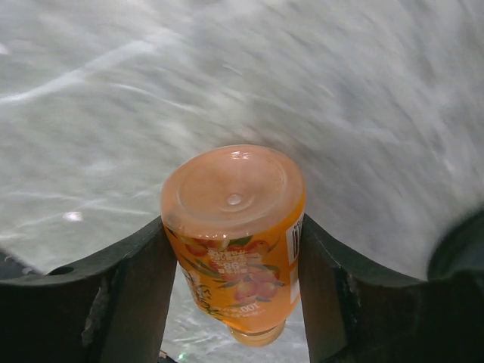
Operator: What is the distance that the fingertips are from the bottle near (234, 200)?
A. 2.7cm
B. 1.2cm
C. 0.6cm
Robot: A. 2.7cm
